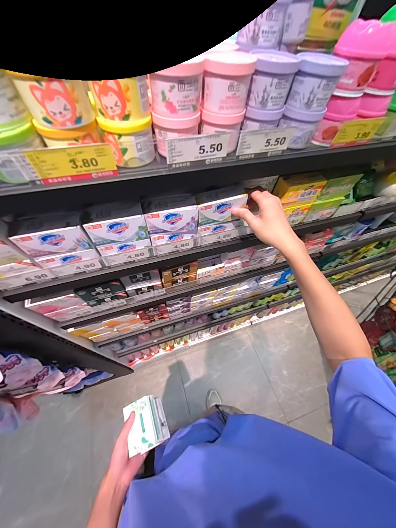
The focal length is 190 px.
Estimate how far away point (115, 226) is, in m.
0.33
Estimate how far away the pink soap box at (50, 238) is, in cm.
32.8
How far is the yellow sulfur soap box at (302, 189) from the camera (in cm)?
43.3
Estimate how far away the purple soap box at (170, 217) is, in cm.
37.0
